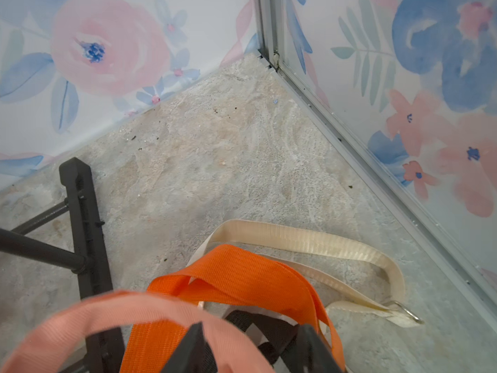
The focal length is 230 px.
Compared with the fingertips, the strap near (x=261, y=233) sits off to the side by five millimetres right.
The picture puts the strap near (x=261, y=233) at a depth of two hundred fifty-seven millimetres.
